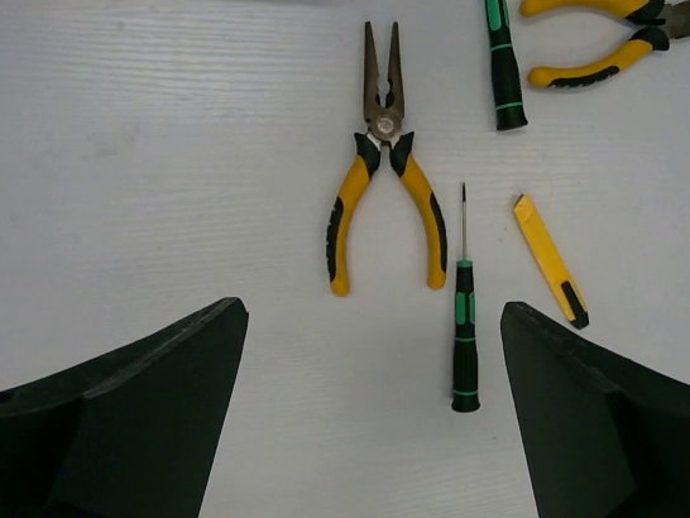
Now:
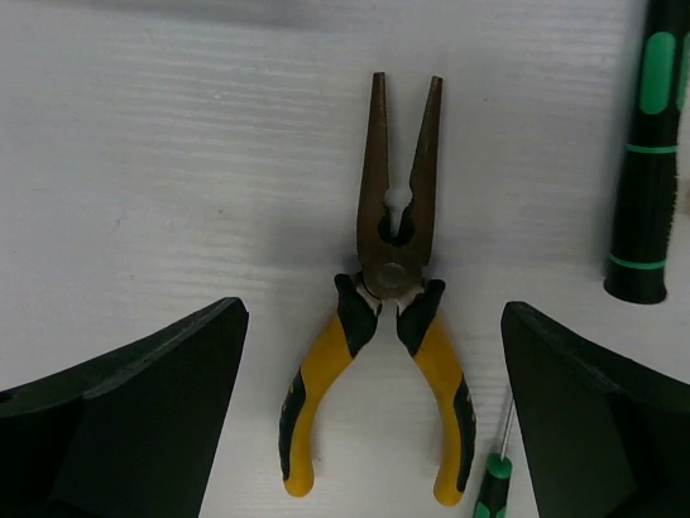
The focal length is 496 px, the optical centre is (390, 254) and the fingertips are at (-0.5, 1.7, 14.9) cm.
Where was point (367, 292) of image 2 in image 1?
[373, 136]
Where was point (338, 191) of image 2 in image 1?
[351, 87]
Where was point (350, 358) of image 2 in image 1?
[368, 179]
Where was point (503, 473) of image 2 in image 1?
[467, 263]
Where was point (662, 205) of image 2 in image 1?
[512, 73]
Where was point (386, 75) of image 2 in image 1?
[371, 23]
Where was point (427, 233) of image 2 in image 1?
[401, 100]
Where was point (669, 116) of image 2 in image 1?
[504, 30]
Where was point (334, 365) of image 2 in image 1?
[359, 185]
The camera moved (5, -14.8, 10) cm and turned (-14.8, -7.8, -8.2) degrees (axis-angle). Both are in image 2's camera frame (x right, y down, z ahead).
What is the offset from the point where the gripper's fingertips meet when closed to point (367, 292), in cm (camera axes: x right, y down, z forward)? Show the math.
Match in image 1: (373, 136)
Lens distortion: small
Without the rotation = (373, 136) rotated by (14.8, 7.8, 8.2) degrees = (472, -9)
Disparity in y = -9 − 292 = -301 px
Pixels from centre = -9 − 254 = -263 px
Depth = (focal length × move down − pixels from centre × move ahead) / disparity = (496 × (-14.8) − (-263) × 10) / (-301) = (-7340.8 − (-2630)) / (-301) = -4710.8 / (-301) = 15.7 cm
Right of the camera = (x − centre x) × depth / focal length = (367 − 390) × 15.7 / 496 = -0.7 cm
Down from the camera = (y − centre y) × depth / focal length = (292 − 254) × 15.7 / 496 = 1.2 cm
From the fingertips = (right, down, depth) − fingertips = (-0.7, 1.2, 15.7) − (-0.5, 1.7, 14.9) = (-0.2, -0.5, 0.8) cm
Between the fingers? maybe
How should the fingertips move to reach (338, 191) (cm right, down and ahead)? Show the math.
Match in image 1: (351, 87)
Lens distortion: small
Without the rotation = (351, 87) rotated by (14.8, 7.8, 8.2) degrees = (456, -73)
Disparity in y = -73 − 191 = -264 px
Pixels from centre = -73 − 254 = -327 px
Depth = (focal length × move down − pixels from centre × move ahead) / disparity = (496 × (-14.8) − (-327) × 10) / (-264) = (-7340.8 − (-3270)) / (-264) = -4070.8 / (-264) = 15.4 cm
Right of the camera = (x − centre x) × depth / focal length = (338 − 390) × 15.4 / 496 = -1.6 cm
Down from the camera = (y − centre y) × depth / focal length = (191 − 254) × 15.4 / 496 = -2.0 cm
From the fingertips = (right, down, depth) − fingertips = (-1.6, -2.0, 15.4) − (-0.5, 1.7, 14.9) = (-1.1, -3.7, 0.5) cm
Between the fingers? no
